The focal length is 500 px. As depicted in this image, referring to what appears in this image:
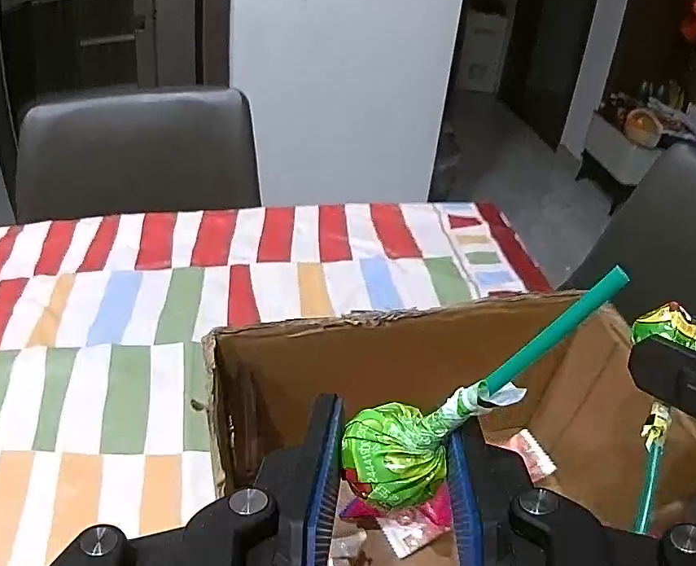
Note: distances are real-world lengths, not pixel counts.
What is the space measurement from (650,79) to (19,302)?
265.7cm

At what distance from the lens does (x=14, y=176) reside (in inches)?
52.67

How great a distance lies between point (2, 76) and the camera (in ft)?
3.732

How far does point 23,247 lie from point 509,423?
563 mm

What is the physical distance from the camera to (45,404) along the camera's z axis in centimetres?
36.1

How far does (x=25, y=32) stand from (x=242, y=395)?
3.514 m

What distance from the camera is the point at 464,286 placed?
1.690 ft

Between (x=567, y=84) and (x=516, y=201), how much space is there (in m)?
0.953

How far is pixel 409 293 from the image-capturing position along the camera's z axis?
0.503 metres

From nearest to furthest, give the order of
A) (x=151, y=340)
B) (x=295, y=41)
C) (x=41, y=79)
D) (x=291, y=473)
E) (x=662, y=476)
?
(x=291, y=473), (x=662, y=476), (x=151, y=340), (x=295, y=41), (x=41, y=79)

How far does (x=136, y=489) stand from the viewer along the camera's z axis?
1.040 ft

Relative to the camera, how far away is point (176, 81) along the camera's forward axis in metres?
1.340

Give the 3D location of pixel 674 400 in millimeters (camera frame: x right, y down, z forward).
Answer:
(96, 35, 123)

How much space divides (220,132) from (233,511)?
25.72 inches

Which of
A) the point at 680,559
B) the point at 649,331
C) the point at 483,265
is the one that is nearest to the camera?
the point at 680,559

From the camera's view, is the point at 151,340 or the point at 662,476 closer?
the point at 662,476

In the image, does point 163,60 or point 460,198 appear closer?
point 163,60

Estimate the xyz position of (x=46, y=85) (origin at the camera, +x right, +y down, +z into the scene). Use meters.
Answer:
(-2.081, -1.319, 2.774)

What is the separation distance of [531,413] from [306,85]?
1120mm

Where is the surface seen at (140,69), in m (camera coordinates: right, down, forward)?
(-0.662, -0.660, 1.374)

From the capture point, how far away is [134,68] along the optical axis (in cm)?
285.1

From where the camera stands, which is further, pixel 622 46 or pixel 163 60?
pixel 622 46

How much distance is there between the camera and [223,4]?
1.072m
